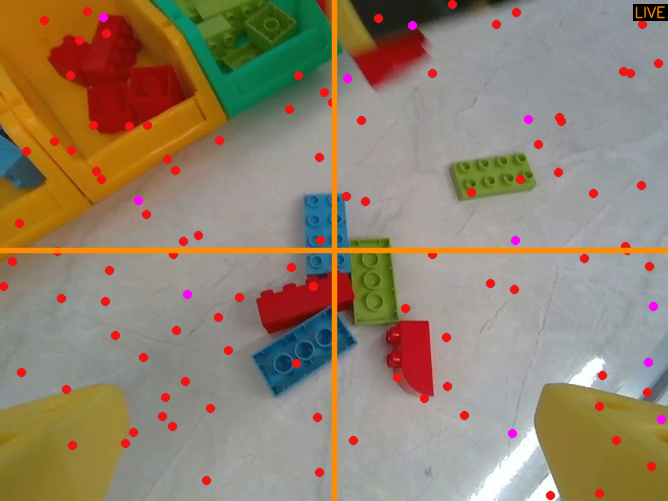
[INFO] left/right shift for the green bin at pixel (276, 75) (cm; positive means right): -4.2
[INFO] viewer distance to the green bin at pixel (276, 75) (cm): 33.2
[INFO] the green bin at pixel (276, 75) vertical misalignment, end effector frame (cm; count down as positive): -5.6
